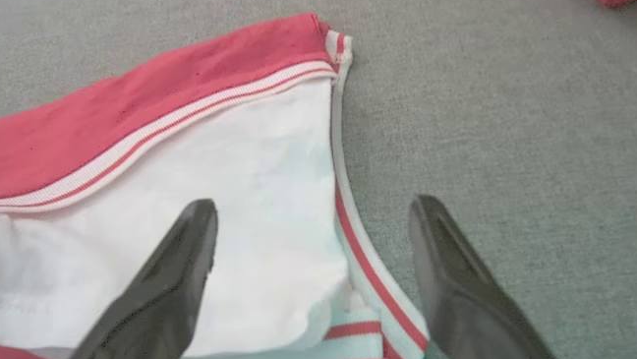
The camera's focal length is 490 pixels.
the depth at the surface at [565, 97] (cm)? ~20 centimetres
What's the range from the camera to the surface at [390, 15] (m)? ~0.25 metres
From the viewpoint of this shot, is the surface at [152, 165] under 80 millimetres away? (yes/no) No
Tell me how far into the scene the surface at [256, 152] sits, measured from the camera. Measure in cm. ~19 centimetres
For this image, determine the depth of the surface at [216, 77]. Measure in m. ~0.22 metres
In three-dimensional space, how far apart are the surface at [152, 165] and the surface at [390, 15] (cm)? ~14 centimetres
